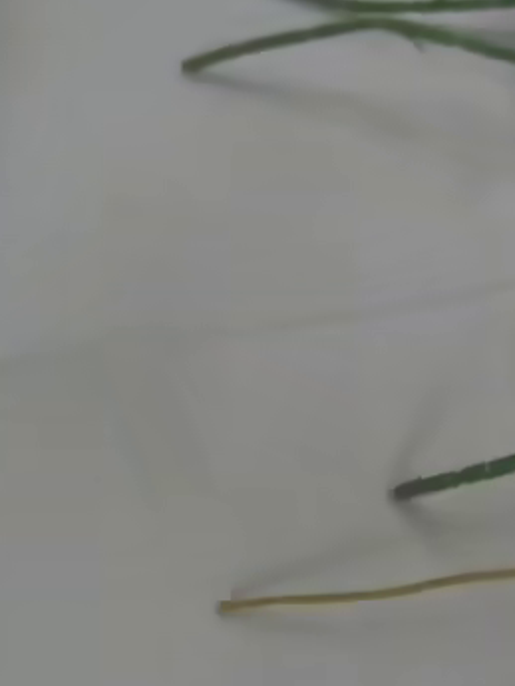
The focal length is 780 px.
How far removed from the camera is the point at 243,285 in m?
0.316

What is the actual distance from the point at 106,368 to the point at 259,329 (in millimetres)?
62

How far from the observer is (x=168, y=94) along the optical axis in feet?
1.155

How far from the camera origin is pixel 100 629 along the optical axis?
0.280 meters

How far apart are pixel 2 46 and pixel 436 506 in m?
0.287

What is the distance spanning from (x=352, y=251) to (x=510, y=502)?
11.4 centimetres

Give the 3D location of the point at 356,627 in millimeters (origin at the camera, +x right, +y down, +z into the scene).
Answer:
(34, 98, 267)

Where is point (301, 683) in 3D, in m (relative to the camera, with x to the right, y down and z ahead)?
(0.015, 0.116, 0.264)

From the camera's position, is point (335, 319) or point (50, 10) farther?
point (50, 10)

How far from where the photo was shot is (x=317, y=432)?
0.291 m

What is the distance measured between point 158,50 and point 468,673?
0.290 meters

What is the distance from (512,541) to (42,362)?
0.628 feet

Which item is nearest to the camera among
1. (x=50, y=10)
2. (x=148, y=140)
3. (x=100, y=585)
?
(x=100, y=585)

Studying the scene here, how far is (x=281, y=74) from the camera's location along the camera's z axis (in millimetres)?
347

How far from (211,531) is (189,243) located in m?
0.117

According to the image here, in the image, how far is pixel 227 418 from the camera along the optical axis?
29.8 cm

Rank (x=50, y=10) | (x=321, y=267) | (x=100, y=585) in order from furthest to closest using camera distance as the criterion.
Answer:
(x=50, y=10), (x=321, y=267), (x=100, y=585)

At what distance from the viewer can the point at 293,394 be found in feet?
0.977

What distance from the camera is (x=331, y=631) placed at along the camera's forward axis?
0.268m

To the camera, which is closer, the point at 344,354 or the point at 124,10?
the point at 344,354

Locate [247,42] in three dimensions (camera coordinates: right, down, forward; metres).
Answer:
(-0.004, -0.136, 0.355)

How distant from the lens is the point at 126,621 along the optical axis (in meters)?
0.280

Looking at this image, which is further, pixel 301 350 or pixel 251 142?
pixel 251 142
